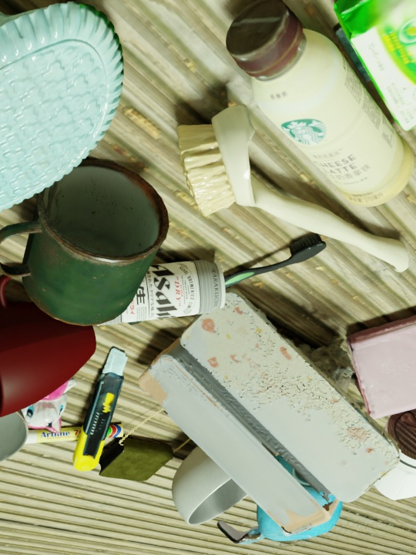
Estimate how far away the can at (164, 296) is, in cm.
56.3
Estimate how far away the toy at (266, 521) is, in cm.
83.5
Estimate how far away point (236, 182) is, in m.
0.493
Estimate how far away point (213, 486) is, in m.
0.816
